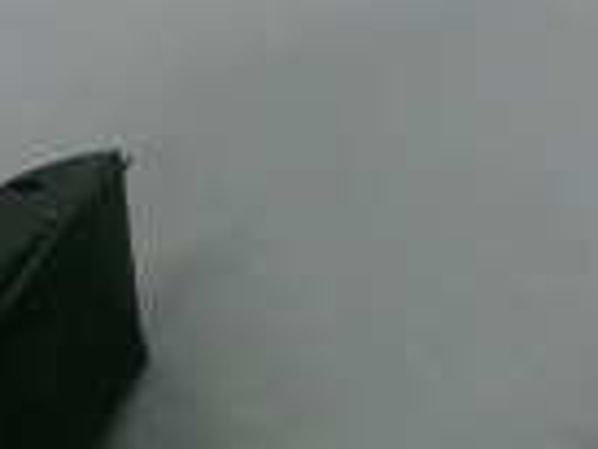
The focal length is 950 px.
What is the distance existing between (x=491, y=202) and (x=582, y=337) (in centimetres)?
1.9

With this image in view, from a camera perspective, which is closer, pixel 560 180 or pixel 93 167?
pixel 93 167

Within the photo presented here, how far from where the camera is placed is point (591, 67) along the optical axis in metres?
0.115

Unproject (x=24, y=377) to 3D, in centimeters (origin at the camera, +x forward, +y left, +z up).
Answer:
(7.5, 2.0, -1.1)

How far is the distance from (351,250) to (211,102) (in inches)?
1.07

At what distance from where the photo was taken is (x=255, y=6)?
0.411ft

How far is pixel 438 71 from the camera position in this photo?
117 millimetres

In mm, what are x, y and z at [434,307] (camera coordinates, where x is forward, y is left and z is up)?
(105, -15, -9)

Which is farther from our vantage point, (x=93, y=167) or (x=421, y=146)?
(x=421, y=146)

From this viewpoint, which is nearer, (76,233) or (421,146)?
(76,233)

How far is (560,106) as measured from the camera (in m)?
0.113

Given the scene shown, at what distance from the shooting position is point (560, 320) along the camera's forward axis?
0.102m

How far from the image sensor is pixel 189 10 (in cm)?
12.6

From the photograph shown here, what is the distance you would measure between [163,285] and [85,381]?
2.7 cm

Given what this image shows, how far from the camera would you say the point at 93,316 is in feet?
0.282

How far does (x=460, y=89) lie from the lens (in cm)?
11.6

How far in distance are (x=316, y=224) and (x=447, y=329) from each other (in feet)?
0.064

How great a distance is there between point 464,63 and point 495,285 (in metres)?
0.030

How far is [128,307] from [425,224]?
3.6 centimetres

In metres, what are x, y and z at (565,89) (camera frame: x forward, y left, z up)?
(0.114, -0.033, 0.017)

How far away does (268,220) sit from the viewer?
0.368ft
